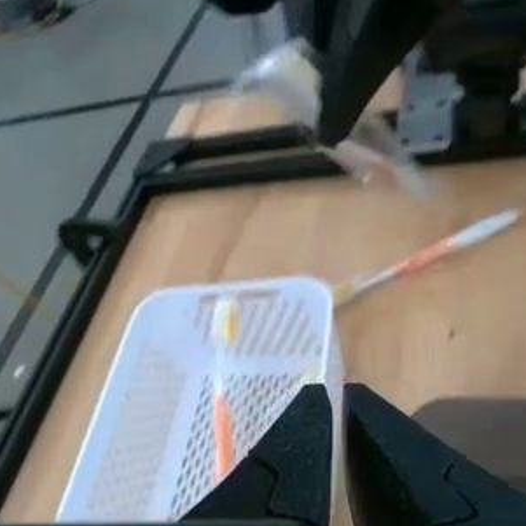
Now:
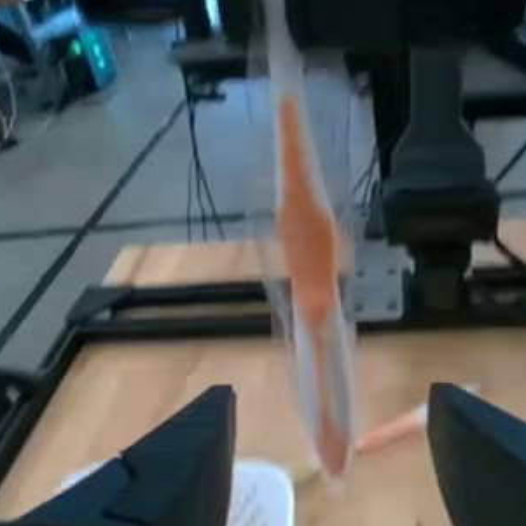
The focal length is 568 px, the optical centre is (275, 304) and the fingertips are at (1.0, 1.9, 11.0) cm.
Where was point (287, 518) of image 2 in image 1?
[326, 323]
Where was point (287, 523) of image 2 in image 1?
[326, 327]
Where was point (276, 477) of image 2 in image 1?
[321, 293]
